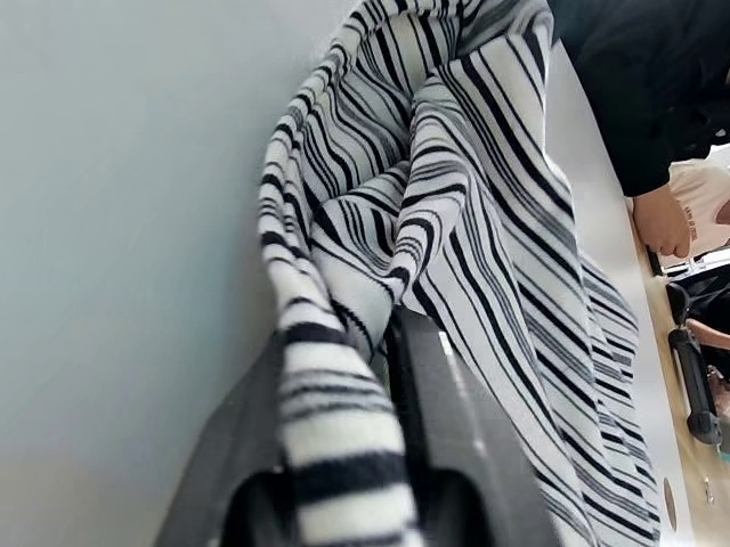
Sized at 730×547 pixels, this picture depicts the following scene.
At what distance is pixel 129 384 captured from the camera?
0.076m

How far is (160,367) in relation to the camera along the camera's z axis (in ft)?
0.260

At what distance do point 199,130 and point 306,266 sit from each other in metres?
0.056

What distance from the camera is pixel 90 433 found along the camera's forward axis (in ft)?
0.233

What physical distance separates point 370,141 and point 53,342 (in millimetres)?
111

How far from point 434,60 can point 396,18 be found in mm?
21

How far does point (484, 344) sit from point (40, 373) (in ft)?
0.394

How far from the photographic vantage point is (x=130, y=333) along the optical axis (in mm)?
77

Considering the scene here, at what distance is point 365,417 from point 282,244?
4.4 centimetres

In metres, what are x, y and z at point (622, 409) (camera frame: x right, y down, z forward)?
(0.141, 0.063, 0.188)

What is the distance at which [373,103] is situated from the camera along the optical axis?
0.448ft

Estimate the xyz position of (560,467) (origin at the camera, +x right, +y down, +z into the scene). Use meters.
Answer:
(0.074, 0.065, 0.130)

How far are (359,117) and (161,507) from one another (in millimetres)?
133

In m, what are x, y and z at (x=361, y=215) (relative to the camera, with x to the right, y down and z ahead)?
(-0.001, -0.023, 0.101)

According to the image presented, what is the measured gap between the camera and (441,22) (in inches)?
5.27

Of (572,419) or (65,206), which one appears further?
(572,419)

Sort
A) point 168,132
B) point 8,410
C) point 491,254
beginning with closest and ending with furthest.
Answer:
point 8,410 < point 168,132 < point 491,254

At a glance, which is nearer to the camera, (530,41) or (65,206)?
(65,206)

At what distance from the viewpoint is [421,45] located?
0.448 feet

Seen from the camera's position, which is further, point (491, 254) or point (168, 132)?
point (491, 254)

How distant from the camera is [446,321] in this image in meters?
0.115

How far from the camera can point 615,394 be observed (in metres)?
0.191

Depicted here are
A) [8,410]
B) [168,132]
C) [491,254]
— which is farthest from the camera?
[491,254]
